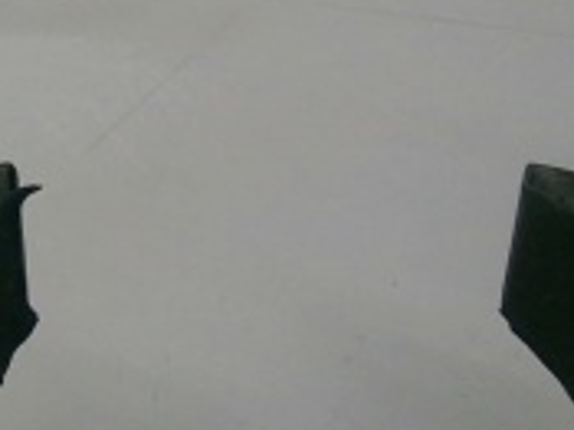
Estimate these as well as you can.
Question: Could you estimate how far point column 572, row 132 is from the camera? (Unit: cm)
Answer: 24.0 centimetres

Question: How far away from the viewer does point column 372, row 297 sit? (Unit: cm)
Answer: 18.8 centimetres

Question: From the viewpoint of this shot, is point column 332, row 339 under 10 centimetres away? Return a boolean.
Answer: False

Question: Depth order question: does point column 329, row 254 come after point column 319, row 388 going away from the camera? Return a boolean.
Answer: True

